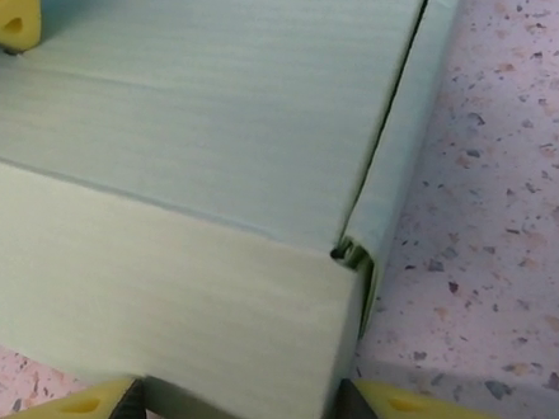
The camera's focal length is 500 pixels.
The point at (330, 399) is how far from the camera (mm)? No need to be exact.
83

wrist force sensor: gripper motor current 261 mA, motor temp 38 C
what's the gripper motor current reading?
The gripper motor current is 261 mA.

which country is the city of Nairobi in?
Kenya

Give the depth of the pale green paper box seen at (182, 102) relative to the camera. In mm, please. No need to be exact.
86

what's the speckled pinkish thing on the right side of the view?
a terrazzo-like surface

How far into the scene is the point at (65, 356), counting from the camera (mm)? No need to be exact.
100

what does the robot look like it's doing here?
It seems to be handling a box, possibly to close it or move it.

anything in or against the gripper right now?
The yellow and black fingers appear to be at the near side of a pale box, either gripping or touching it.

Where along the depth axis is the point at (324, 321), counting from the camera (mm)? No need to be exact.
72

